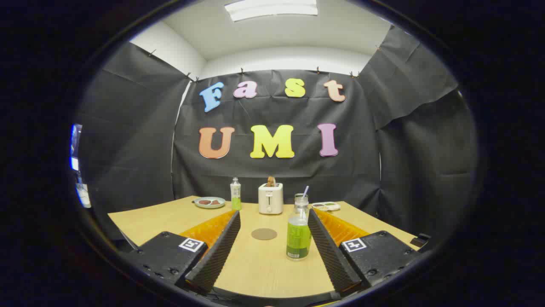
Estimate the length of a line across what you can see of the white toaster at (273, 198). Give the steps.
Physical span ≈ 12.5 cm
Edges: (258, 198), (283, 198)
Apparent span = 283 − 258 = 25 px
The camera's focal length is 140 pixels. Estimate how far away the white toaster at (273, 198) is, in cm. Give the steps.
Distance from the camera = focal length × physical span / apparent span = 140 × 12.5 / 25 = 70.0 cm
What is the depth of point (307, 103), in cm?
108.0
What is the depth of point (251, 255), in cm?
26.7
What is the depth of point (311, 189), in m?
0.963
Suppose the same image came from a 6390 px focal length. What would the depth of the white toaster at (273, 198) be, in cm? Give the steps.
Distance from the camera = focal length × physical span / apparent span = 6390 × 12.5 / 25 = 3195.0 cm
